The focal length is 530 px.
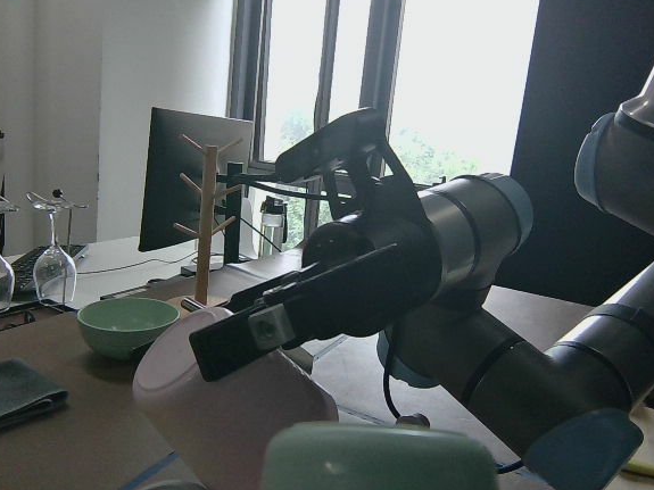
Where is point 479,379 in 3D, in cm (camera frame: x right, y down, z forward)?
(11.4, 10.0, 39.6)

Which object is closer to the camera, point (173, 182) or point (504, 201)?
point (504, 201)

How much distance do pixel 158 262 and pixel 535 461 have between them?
138.0cm

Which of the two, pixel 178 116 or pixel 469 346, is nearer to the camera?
pixel 469 346

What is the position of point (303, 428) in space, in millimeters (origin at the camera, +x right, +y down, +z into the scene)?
(-5, 39, 114)

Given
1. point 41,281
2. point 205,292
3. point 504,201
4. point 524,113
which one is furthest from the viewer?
point 524,113

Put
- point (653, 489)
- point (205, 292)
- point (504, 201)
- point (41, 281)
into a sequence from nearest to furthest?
point (504, 201), point (653, 489), point (205, 292), point (41, 281)

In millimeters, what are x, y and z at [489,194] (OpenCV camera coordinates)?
(123, -38, 400)

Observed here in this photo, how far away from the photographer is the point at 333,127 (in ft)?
1.087

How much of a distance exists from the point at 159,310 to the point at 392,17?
2.478 m

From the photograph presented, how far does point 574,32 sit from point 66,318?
7.754 ft

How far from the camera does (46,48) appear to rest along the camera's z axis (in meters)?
2.412

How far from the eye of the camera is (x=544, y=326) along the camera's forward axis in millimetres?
1080

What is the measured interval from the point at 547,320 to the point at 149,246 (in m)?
0.890

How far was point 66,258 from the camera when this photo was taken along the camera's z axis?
106.0 centimetres

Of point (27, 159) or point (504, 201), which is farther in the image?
point (27, 159)

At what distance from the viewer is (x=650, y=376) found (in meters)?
0.396

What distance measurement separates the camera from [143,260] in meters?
1.587

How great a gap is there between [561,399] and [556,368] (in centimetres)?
2.5

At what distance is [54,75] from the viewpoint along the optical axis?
2429 mm

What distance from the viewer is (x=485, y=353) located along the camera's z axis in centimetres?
40.0

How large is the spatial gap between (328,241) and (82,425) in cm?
40.7

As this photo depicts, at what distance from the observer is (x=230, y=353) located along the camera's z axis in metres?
0.241
